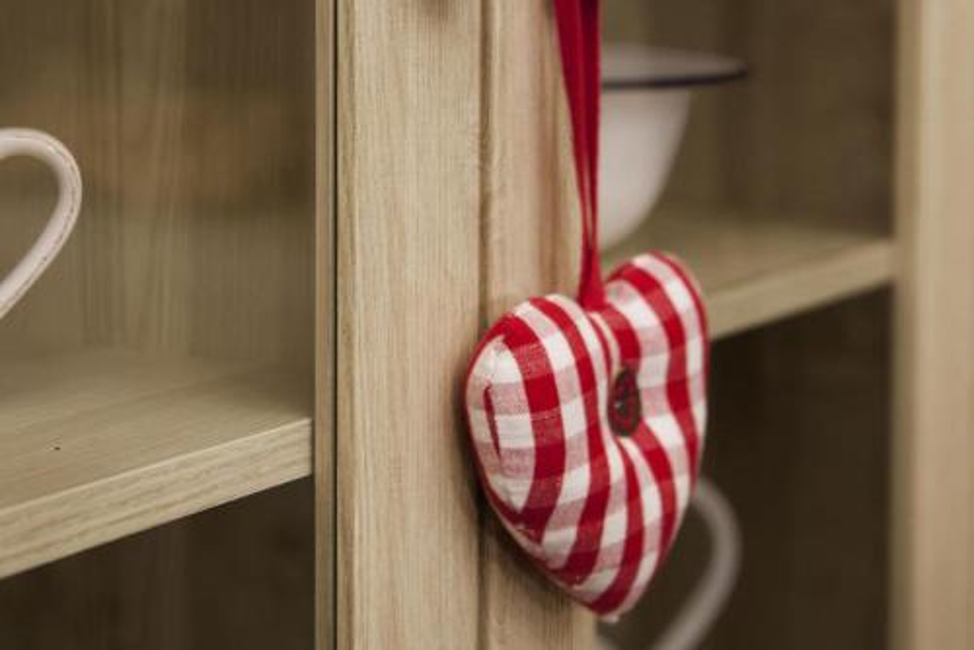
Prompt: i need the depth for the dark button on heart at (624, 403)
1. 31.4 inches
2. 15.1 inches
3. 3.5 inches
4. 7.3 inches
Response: 1

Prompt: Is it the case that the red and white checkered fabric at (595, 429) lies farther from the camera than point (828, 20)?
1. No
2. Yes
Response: 1

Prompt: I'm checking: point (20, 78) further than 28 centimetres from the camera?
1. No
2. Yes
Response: 2

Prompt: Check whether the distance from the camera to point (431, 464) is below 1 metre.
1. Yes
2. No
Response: 1

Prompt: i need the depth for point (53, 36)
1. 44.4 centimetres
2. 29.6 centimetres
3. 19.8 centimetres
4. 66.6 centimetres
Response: 4

